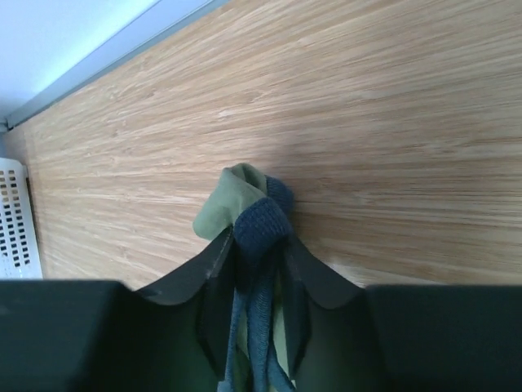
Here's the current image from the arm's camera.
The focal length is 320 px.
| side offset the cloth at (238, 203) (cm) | left 0.7 |
